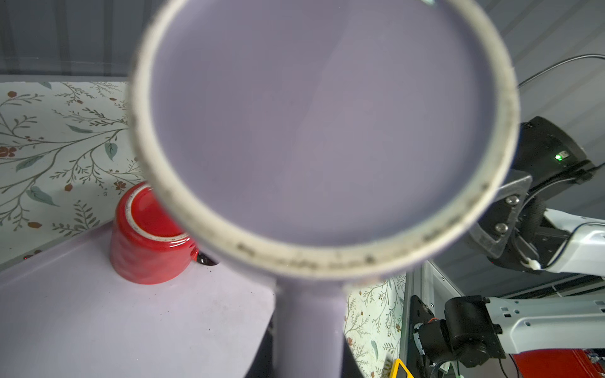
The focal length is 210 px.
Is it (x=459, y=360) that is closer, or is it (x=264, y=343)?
(x=264, y=343)

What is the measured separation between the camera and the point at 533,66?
17.31 inches

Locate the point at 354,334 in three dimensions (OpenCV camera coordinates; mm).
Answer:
(90, 236, 369)

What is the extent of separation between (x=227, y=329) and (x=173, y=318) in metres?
0.064

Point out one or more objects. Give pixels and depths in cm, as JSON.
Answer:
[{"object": "red mug", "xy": [149, 235], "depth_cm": 19.7}]

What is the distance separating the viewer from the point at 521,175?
6.13 inches

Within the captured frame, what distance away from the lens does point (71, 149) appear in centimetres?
28.0

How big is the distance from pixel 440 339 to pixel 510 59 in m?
0.558

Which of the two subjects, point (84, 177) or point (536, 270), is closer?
point (536, 270)

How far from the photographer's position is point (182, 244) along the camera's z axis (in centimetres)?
21.2

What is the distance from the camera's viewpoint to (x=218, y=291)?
0.282 meters

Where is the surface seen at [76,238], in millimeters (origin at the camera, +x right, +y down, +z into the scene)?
(-239, 48, 223)

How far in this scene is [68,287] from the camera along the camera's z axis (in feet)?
0.682

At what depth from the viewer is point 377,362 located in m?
0.363

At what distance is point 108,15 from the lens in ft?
1.118

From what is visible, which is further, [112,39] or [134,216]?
[112,39]

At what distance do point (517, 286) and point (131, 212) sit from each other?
91.8 cm

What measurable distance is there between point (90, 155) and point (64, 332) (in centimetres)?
20.6
